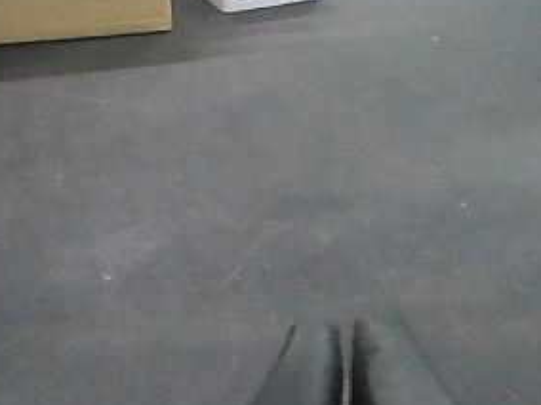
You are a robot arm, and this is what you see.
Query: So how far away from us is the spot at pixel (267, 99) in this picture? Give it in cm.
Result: Looks like 94 centimeters.
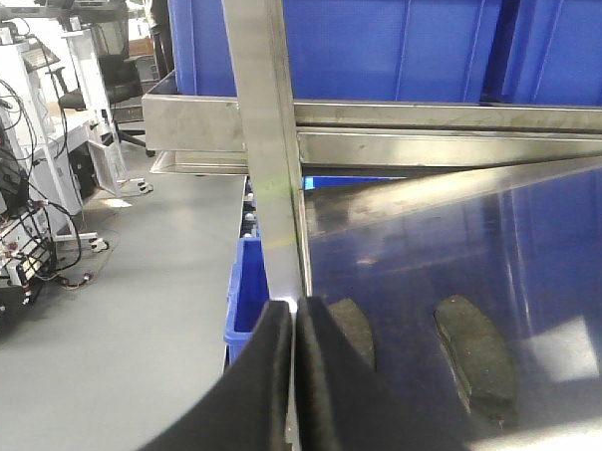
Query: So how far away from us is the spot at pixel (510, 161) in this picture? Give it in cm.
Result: Looks like 62 centimeters.
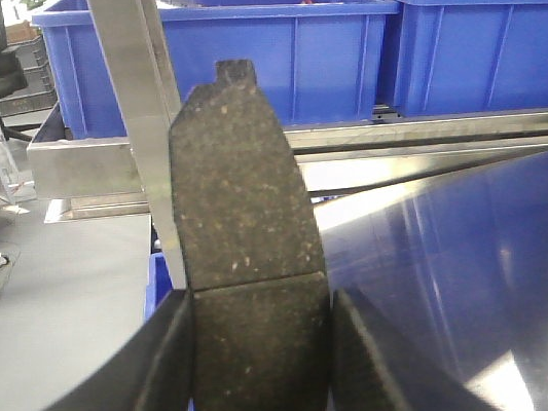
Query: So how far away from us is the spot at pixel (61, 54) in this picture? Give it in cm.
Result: Looks like 62 centimeters.
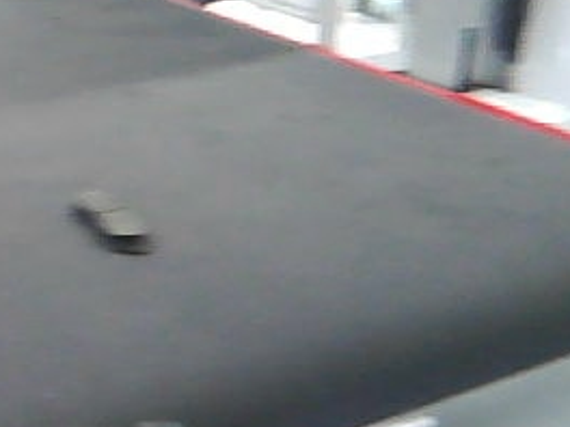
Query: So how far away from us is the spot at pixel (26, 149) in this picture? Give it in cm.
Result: Looks like 101 centimeters.
